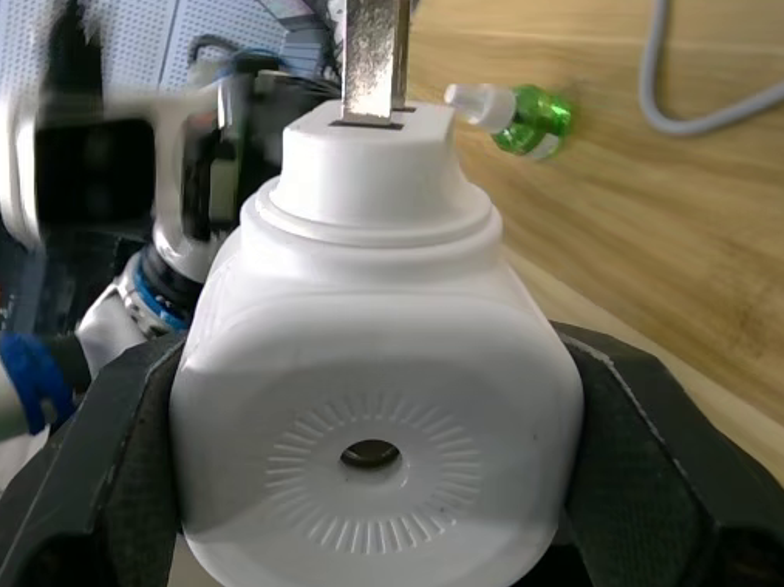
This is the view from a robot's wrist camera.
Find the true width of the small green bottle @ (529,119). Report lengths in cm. approx. 3.6 centimeters
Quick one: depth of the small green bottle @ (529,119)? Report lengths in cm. approx. 37.1 centimeters
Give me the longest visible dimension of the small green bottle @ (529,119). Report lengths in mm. approx. 80 millimeters
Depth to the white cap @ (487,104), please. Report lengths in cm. approx. 36.4 centimeters
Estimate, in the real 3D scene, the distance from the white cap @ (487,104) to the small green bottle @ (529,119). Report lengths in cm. approx. 3.0 centimeters
